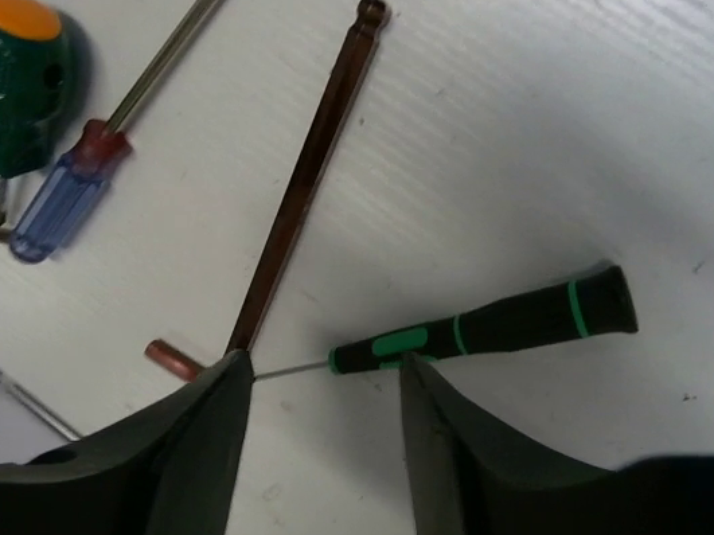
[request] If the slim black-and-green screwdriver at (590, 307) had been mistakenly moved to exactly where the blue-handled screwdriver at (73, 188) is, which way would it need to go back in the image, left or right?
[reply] right
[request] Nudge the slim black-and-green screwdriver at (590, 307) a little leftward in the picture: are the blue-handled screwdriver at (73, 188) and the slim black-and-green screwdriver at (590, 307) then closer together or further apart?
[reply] closer together
